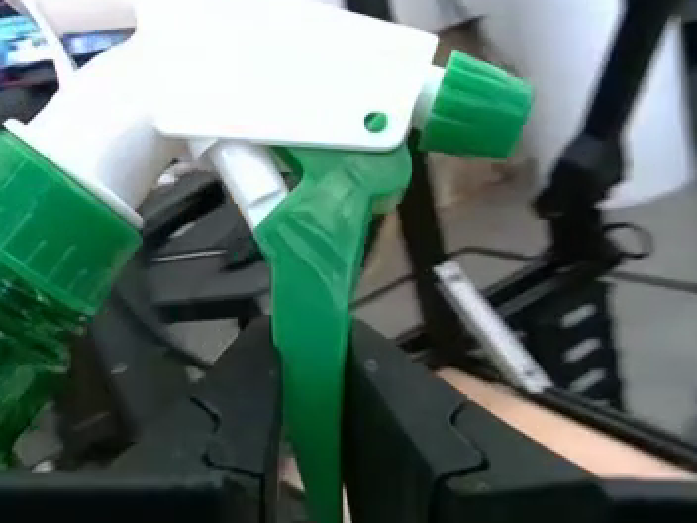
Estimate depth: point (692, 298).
2.44 m

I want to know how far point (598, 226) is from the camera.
0.83 m

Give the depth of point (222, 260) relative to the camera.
1.02 m

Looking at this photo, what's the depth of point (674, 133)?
3.24 m

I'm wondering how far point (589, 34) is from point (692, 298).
1.24 m

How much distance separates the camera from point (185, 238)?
1.15 m

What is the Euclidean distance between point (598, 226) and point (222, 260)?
0.54 m

